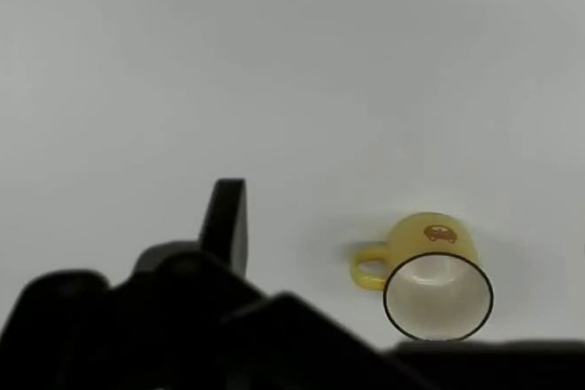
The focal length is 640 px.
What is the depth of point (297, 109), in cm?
60.9
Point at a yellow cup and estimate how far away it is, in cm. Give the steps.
Pixel: (436, 287)
Opposite edges: (386, 313), (475, 249)
Apparent size = √((475 − 386)² + (313 − 249)²) = 110 px
Actual size ≈ 9.9 cm
Depth = focal length × actual size / apparent size = 640 × 9.9 / 110 = 57.6 cm
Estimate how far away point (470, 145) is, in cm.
60.5
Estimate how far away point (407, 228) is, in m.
0.622
